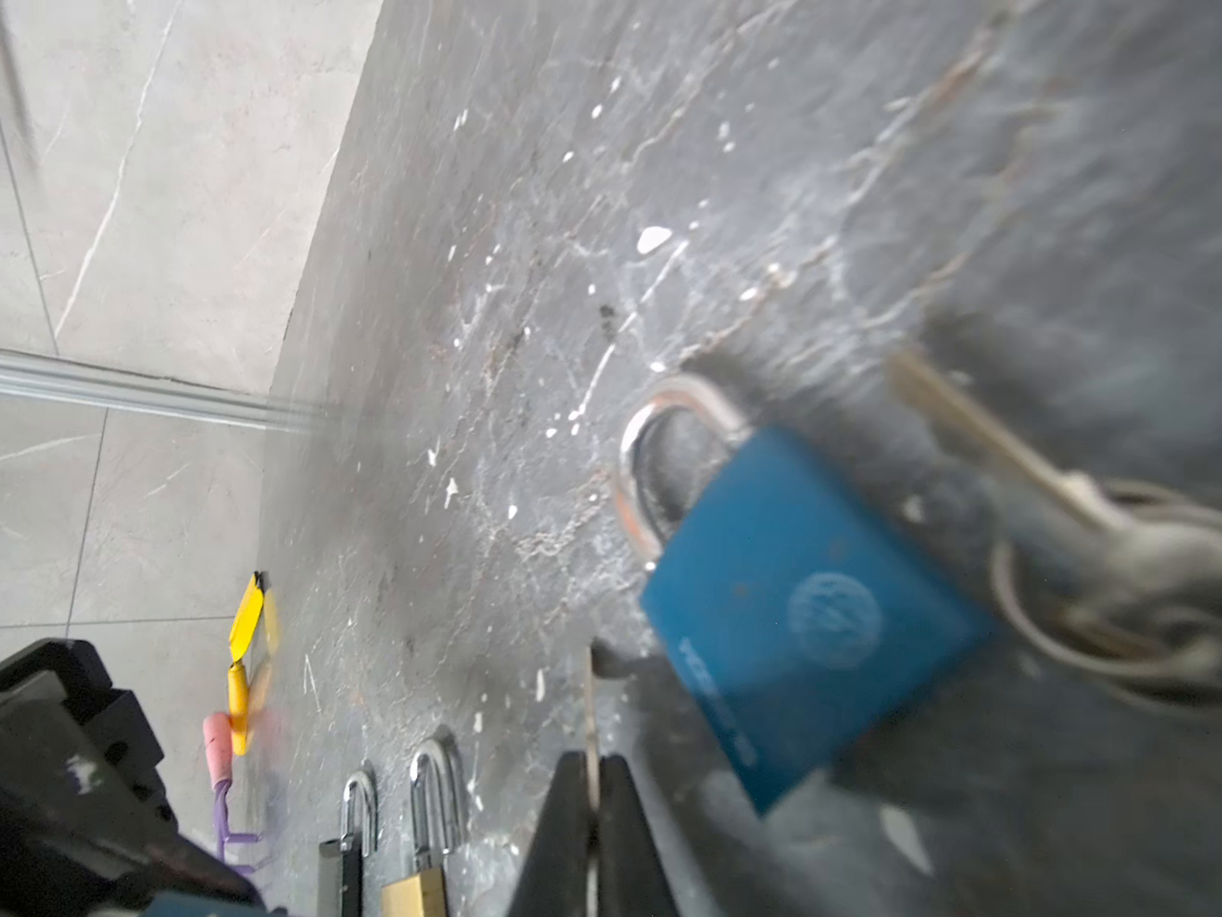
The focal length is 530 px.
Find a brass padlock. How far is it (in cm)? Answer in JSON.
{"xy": [414, 906], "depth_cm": 16.1}
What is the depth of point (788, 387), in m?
0.09
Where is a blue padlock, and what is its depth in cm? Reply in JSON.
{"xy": [809, 620], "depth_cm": 6.4}
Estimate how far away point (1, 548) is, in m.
0.60
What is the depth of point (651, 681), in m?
0.10
